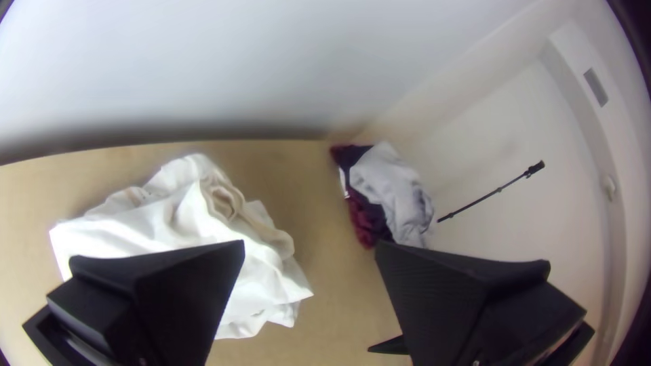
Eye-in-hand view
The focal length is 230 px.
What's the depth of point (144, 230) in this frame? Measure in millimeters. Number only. 204
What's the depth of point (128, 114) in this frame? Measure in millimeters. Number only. 343
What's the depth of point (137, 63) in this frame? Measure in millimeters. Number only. 263
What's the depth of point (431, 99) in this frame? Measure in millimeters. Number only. 979
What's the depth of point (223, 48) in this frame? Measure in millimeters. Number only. 336
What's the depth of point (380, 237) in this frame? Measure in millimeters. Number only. 517
